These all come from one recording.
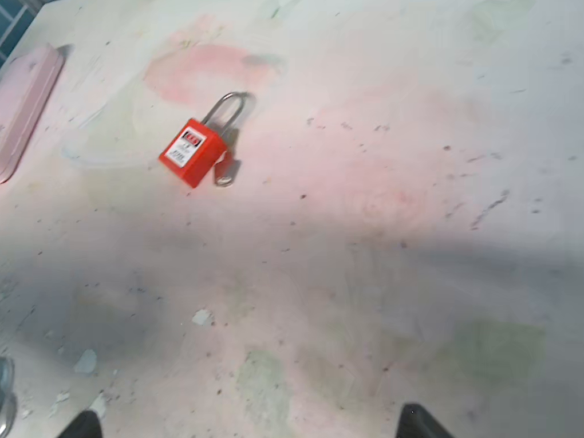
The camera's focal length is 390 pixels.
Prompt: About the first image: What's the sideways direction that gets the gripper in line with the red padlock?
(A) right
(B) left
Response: (B) left

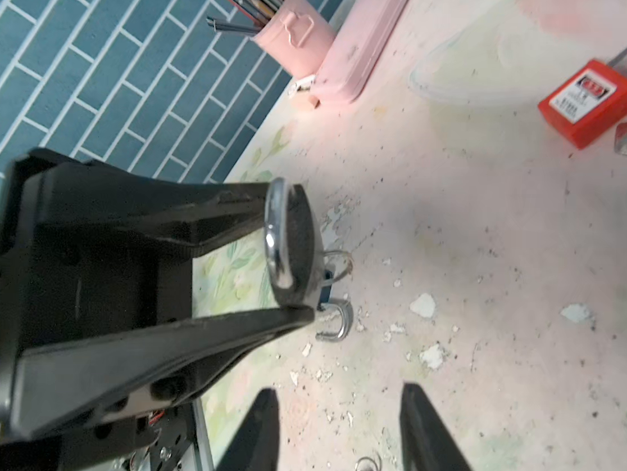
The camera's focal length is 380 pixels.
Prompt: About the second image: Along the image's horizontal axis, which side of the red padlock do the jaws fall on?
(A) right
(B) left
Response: (B) left

